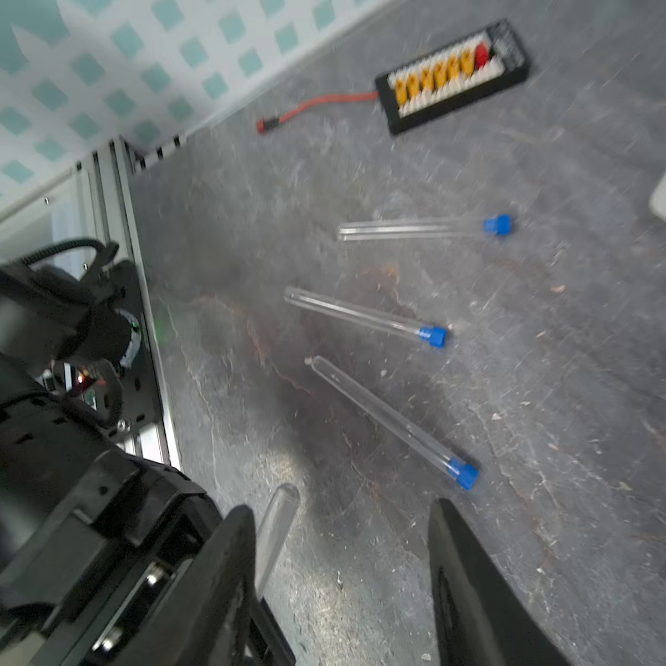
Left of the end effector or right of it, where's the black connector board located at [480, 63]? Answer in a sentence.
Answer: Aligning the TCP with the black connector board requires a shift to the right.
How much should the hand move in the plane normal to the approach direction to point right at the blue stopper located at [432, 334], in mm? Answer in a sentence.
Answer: To center the blue stopper located at [432, 334] on the tool axis, the gripper moves 79 mm right and 62 mm down.
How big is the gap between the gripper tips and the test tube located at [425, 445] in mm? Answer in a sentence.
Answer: Measured from the fingertips, the test tube located at [425, 445] is 217 mm away.
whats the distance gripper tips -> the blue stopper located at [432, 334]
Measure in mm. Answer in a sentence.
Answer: The blue stopper located at [432, 334] lies roughly 240 mm from the fingertips.
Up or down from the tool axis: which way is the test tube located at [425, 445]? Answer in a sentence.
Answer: To aim directly at the test tube located at [425, 445], the end effector must shift, in its own frame, down.
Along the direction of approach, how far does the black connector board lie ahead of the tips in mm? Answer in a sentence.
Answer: The fingertips would draw even with the black connector board after a forward move of 387 mm.
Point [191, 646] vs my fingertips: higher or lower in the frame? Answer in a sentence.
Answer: Point [191, 646] is lower in the frame.
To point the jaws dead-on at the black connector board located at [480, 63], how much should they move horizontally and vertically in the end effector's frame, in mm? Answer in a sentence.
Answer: To center the black connector board located at [480, 63] on the tool axis, the gripper moves 142 mm right and 139 mm up.
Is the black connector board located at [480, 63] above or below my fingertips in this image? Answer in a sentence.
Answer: The black connector board located at [480, 63] appears above the fingertips in the image.
